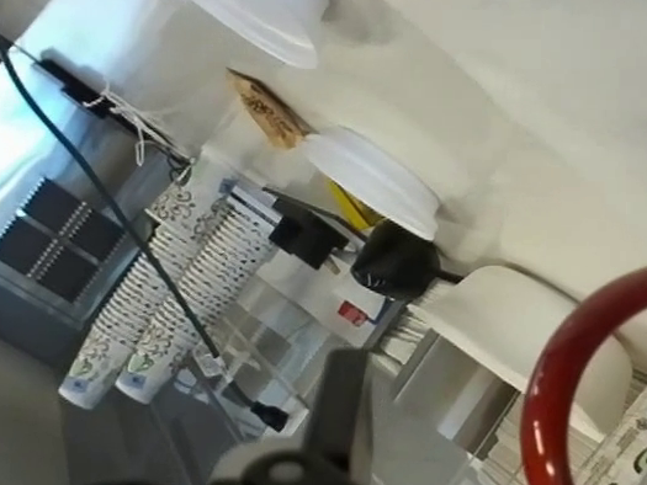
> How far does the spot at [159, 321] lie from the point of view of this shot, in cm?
135.4 cm or so.
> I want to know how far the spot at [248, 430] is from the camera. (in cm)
The camera is 126.9 cm from the spot at [248, 430].
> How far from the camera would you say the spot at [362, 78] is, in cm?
Maybe 36.7 cm.
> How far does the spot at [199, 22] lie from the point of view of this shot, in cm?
Its depth is about 48.7 cm.
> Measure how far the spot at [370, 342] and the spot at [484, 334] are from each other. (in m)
Around 0.301 m, point to point.
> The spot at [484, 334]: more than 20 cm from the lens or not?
Yes
